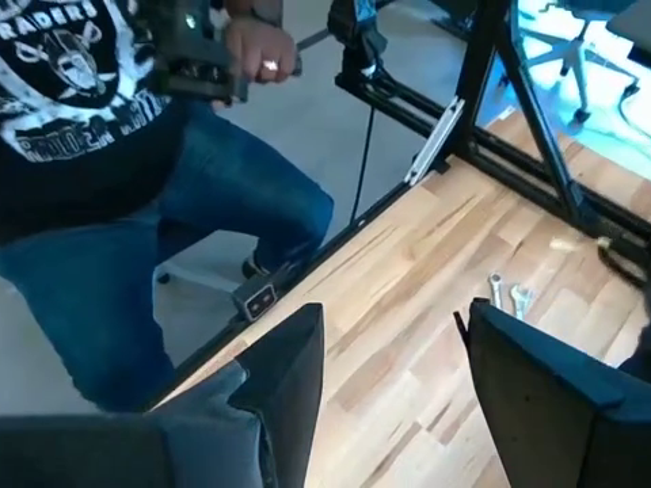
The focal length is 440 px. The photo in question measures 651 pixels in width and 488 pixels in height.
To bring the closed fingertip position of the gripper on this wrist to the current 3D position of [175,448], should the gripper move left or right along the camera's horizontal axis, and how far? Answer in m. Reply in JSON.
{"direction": "left", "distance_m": 0.031}

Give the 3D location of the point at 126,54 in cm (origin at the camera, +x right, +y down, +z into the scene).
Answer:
(-30.2, -28.9, 68.9)

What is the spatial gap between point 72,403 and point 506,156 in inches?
49.74

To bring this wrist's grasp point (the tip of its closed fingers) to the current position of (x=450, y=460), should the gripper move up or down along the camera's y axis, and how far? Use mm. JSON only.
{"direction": "down", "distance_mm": 220}

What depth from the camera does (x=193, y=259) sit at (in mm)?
1440

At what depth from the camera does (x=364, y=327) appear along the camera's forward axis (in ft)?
1.863

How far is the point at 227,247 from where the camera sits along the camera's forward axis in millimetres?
1467

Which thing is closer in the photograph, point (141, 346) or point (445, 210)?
point (445, 210)

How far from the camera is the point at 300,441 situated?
3.21 inches

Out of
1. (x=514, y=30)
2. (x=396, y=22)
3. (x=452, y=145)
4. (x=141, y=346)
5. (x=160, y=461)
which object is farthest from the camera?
(x=396, y=22)

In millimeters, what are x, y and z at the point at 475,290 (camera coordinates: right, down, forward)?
(208, 65, 592)

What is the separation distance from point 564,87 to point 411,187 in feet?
6.034

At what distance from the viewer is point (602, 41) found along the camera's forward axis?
1.950m

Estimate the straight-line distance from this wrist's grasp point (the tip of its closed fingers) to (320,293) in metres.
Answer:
0.494

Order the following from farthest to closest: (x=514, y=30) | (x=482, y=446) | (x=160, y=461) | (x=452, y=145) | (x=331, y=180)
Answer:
(x=331, y=180) → (x=452, y=145) → (x=514, y=30) → (x=482, y=446) → (x=160, y=461)

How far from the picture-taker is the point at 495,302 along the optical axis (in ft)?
1.906

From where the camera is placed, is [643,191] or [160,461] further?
[643,191]

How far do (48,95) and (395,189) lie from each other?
520 millimetres

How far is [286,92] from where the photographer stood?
6.797 feet

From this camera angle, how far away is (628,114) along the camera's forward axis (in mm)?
1939

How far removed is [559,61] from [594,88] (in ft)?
0.716

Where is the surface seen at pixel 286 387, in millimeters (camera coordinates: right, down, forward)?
(-6, 23, 71)

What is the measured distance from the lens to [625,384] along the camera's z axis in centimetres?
6.1

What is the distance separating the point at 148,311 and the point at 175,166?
0.285 meters

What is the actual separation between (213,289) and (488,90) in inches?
41.14

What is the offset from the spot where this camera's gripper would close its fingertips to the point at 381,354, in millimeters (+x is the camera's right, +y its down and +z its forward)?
(53, 120, 438)

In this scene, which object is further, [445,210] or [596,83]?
[596,83]
